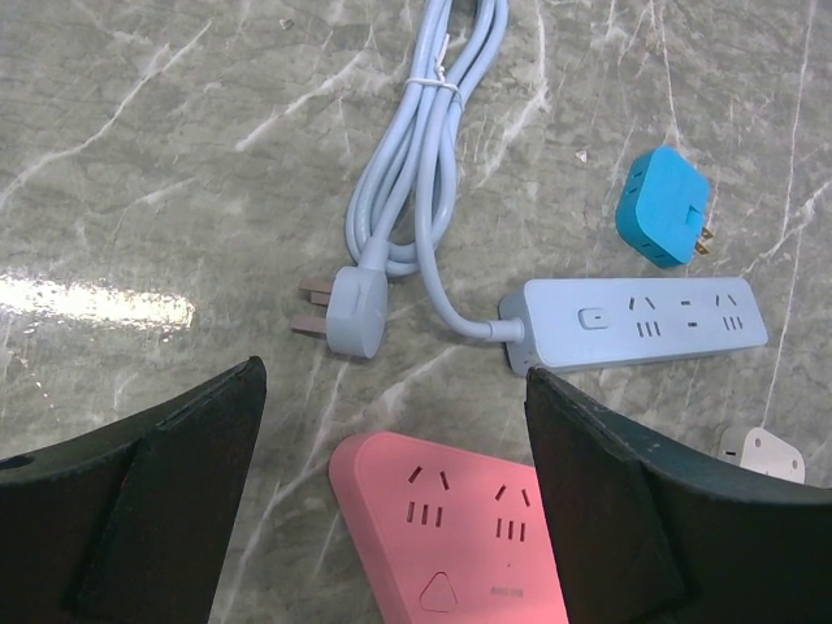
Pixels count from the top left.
### If this image were projected onto a see-through screen, is the blue plug at (663, 204) on the left or right for viewers on the projector's side?
right

### Which side of the gripper, right or left, faces toward the blue plug at (663, 204) in the camera image?
right

### With pixel x growing to the right, is the white power strip at (585, 324)'s x-coordinate larger or smaller than the gripper's in the camera image?
larger

